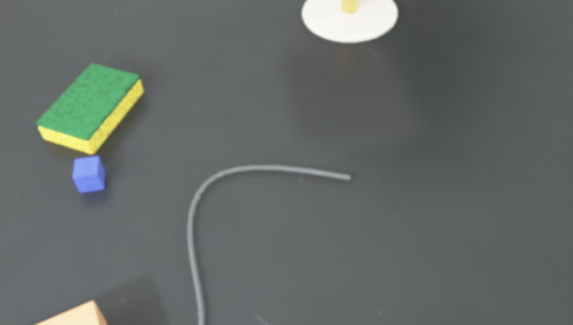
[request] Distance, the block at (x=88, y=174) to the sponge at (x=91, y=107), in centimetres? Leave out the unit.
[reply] 10.0
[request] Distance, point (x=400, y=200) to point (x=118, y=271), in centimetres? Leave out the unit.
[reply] 28.1
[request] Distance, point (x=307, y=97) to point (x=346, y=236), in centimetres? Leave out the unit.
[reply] 19.4
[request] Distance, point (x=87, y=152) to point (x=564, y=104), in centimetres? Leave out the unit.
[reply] 53.3
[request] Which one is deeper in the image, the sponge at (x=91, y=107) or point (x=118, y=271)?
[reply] sponge at (x=91, y=107)
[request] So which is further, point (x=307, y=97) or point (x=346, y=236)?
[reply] point (x=307, y=97)
